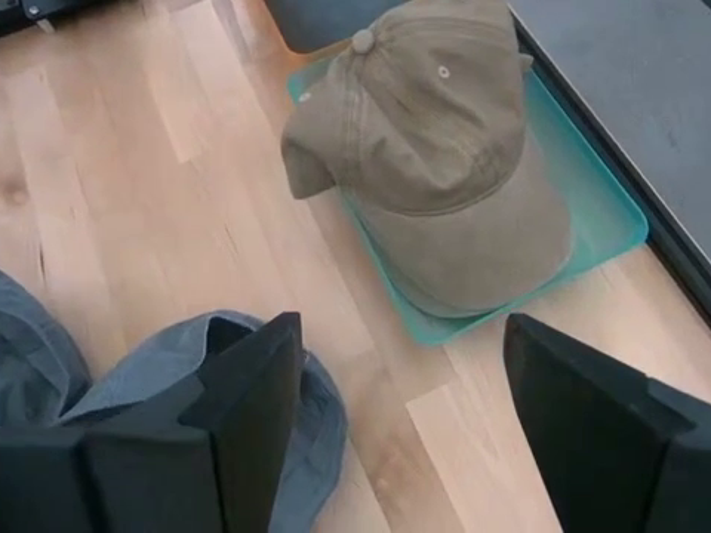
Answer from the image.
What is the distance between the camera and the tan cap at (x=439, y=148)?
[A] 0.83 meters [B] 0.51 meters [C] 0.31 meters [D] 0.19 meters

[C]

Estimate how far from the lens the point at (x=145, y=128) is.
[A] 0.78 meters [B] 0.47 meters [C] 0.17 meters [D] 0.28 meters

[B]

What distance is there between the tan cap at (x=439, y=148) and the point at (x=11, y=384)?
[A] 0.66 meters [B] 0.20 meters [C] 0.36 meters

[C]

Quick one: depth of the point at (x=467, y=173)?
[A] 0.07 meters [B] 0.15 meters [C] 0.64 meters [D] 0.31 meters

[D]

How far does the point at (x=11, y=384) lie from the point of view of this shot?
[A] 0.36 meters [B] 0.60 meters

[A]

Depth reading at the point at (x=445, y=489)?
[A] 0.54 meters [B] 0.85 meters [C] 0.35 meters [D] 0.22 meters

[C]

